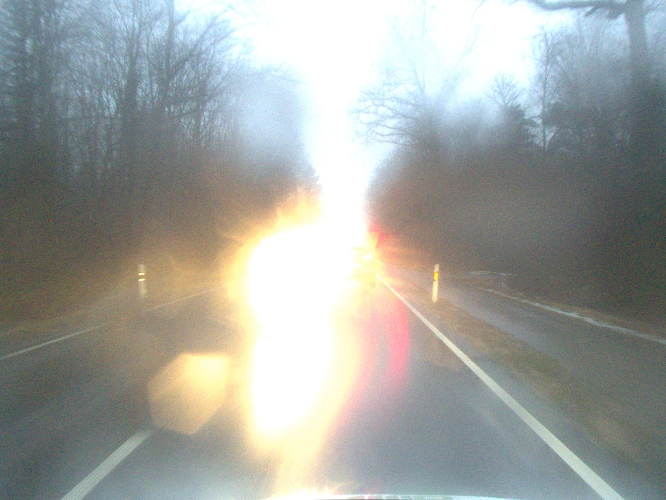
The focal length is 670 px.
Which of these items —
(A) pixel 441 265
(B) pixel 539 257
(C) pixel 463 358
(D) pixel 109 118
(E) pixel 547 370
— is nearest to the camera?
(E) pixel 547 370

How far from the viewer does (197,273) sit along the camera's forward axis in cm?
4544

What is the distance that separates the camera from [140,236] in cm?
4111

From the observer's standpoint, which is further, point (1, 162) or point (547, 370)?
point (1, 162)

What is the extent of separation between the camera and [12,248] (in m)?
28.3

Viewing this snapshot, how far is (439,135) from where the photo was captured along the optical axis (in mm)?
59259

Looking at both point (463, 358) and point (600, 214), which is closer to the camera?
point (463, 358)

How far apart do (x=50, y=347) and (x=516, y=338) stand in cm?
791

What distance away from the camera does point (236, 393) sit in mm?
7043

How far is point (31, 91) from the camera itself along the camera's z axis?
2975 cm

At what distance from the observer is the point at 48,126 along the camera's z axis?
29440mm

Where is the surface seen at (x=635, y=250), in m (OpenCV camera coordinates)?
(9.58, 0.03, 20.83)

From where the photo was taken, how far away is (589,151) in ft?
78.0

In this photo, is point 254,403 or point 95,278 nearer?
point 254,403

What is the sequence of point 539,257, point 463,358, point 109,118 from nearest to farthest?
point 463,358 < point 109,118 < point 539,257

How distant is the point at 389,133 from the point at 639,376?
174 ft

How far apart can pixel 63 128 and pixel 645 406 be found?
2819cm

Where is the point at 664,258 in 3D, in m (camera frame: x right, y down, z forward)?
(10.75, 0.27, 21.27)

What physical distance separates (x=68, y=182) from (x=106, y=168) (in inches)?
448

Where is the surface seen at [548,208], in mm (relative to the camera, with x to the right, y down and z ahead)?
(10880, -2012, 33423)

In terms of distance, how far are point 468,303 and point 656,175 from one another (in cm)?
737

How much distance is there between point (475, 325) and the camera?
13042mm

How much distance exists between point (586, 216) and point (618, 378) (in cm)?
2111
